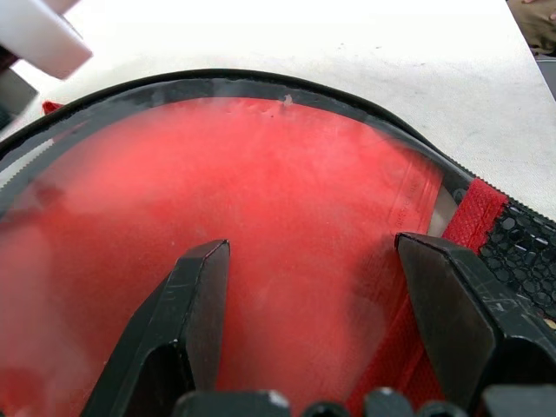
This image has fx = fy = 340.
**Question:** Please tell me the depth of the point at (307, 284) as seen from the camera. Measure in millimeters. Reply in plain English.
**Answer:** The camera is separated from the point at (307, 284) by 104mm.

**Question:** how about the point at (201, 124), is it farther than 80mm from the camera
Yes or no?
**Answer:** yes

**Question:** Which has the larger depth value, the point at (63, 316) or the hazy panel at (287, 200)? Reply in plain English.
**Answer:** Of the point at (63, 316) and the hazy panel at (287, 200), the camera is farther from the hazy panel at (287, 200).

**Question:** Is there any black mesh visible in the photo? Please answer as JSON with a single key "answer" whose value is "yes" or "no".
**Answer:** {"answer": "yes"}

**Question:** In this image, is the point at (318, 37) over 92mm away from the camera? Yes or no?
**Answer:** yes

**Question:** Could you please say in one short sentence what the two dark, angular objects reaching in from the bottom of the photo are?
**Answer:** They are the jaws of the gripper.

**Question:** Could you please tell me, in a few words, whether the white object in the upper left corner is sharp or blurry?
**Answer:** It is blurry.

